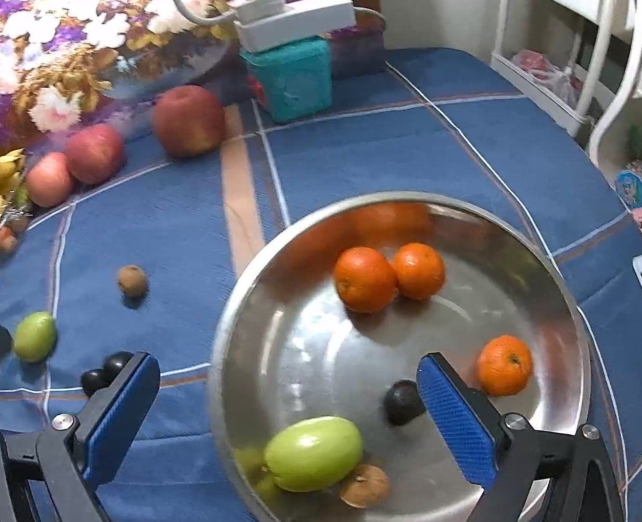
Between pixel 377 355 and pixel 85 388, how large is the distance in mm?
205

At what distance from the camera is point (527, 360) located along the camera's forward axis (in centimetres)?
14.8

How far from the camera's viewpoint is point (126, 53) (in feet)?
0.83

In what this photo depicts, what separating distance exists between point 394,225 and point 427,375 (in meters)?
0.13

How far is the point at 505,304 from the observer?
195mm

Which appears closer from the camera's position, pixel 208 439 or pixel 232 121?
pixel 208 439

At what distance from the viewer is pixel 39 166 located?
25.5 cm

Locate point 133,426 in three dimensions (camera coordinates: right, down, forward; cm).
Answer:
(-5.8, 5.3, 7.6)

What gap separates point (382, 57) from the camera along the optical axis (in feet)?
1.16

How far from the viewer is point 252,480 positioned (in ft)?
0.42

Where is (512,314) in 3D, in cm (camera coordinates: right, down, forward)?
(13.6, 3.6, 19.1)

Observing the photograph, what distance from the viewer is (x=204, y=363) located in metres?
0.19

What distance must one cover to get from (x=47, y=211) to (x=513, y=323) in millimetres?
505

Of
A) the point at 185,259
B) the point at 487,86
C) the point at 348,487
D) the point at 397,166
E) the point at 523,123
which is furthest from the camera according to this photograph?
the point at 487,86

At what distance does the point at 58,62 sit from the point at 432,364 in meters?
0.46

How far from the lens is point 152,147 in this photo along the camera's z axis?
32.1 cm

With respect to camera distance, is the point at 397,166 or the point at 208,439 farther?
the point at 397,166

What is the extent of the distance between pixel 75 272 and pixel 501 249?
1.194 feet

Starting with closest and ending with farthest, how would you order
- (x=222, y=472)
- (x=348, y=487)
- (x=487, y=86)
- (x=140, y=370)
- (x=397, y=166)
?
1. (x=140, y=370)
2. (x=348, y=487)
3. (x=222, y=472)
4. (x=397, y=166)
5. (x=487, y=86)

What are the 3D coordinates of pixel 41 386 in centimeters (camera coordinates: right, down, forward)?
(-23.9, 11.0, 17.5)

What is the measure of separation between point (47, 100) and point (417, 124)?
0.45m

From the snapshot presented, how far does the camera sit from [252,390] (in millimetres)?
170

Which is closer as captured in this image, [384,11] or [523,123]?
[523,123]
